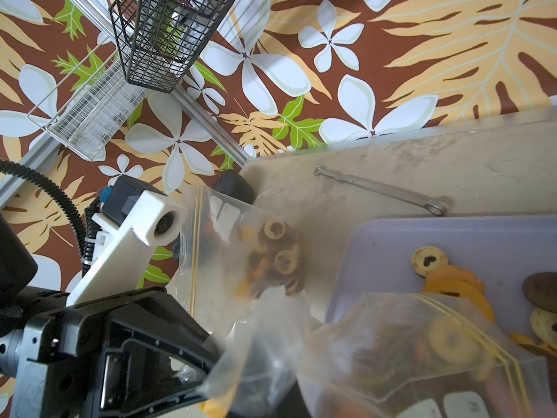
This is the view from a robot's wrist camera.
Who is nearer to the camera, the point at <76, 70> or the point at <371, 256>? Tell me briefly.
That would be the point at <371, 256>.
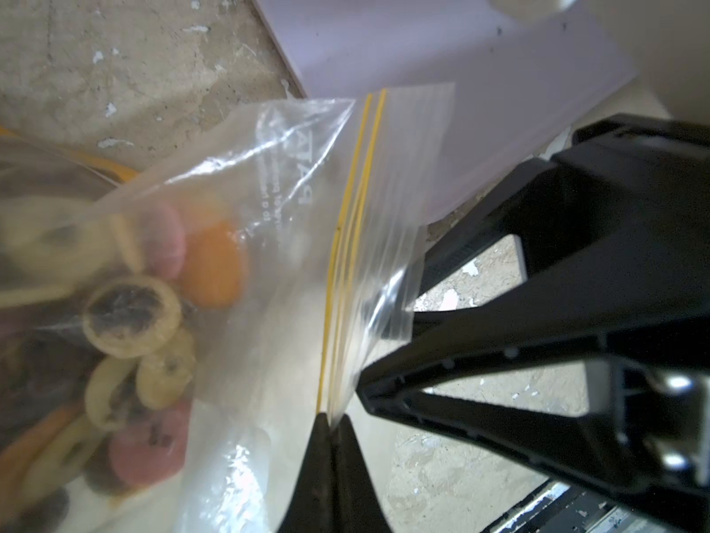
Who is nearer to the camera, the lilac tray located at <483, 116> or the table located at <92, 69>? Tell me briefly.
That would be the table.
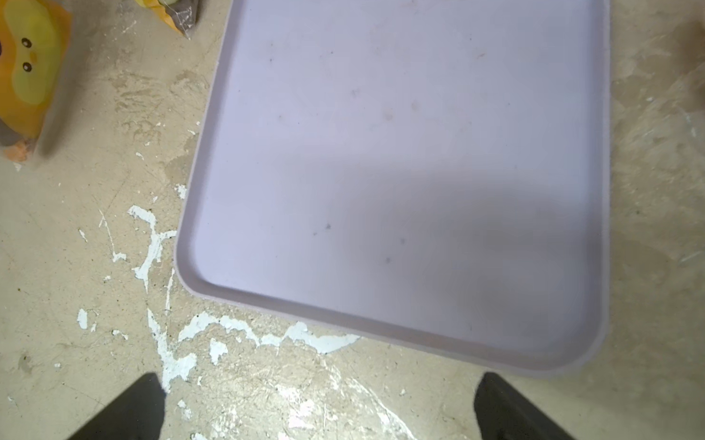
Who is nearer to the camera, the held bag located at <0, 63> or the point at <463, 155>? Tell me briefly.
That would be the point at <463, 155>.
